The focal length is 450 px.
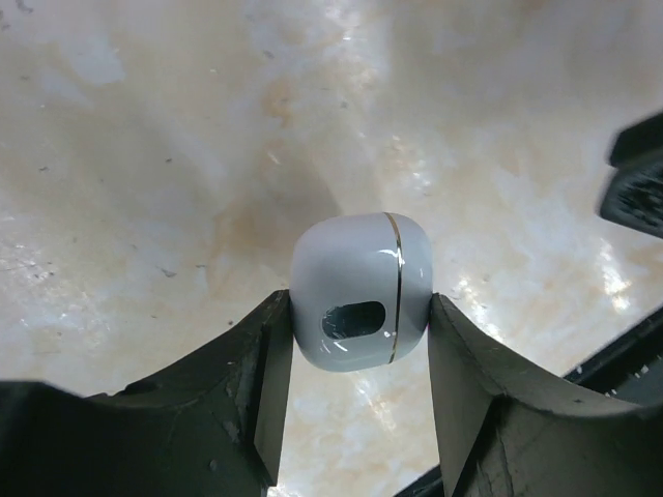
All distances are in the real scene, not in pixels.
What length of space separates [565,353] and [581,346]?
0.012 meters

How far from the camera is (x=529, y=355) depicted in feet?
0.773

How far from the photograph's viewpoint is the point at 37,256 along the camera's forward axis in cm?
15.1

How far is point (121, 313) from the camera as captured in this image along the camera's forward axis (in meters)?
0.166

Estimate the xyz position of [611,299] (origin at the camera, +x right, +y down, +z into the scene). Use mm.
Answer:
(156, 29, 238)

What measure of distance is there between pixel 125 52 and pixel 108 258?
67 millimetres

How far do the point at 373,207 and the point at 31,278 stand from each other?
0.121 m

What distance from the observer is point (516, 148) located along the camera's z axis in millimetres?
186

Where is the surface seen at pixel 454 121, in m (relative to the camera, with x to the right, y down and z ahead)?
(0.049, -0.050, 0.174)

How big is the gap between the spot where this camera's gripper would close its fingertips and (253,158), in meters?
0.063

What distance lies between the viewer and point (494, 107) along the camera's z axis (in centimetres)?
17.6

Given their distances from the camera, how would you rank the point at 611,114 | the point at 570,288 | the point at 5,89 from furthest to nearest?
the point at 570,288 → the point at 611,114 → the point at 5,89

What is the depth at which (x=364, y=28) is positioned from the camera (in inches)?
6.00

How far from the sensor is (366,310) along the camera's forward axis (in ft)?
0.431

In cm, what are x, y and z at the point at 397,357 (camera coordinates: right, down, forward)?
(2.1, 3.5, 14.3)

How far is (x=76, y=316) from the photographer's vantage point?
6.38 inches

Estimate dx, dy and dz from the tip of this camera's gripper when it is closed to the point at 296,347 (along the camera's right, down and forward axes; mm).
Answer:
(-24, 22, 42)

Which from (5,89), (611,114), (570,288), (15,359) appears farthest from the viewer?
(570,288)

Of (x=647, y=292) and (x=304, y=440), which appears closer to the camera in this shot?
(x=304, y=440)

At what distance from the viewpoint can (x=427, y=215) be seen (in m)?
0.186

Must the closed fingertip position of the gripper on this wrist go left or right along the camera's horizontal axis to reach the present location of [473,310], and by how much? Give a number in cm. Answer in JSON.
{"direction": "right", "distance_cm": 6.0}

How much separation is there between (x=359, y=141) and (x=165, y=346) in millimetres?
108

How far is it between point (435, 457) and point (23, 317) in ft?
0.677

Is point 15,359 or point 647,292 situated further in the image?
point 647,292

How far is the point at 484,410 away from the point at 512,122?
142mm

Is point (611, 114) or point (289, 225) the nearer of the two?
point (289, 225)

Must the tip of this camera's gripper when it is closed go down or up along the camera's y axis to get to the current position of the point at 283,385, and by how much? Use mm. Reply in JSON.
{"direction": "down", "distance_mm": 18}
